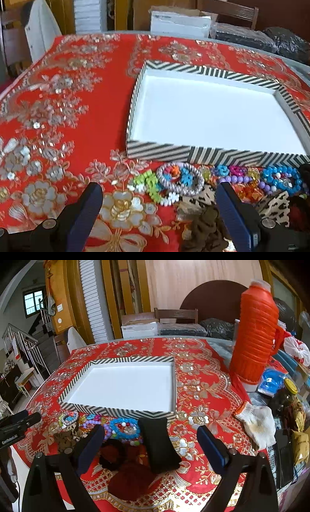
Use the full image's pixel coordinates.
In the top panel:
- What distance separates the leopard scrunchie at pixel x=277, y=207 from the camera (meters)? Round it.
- 0.16 meters
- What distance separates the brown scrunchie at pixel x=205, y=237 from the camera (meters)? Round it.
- 0.16 meters
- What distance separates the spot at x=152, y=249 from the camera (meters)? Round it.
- 0.17 meters
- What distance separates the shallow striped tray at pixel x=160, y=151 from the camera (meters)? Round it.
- 0.23 meters
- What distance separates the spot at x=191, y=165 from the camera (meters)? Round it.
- 0.25 meters
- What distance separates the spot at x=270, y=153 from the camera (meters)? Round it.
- 0.22 meters
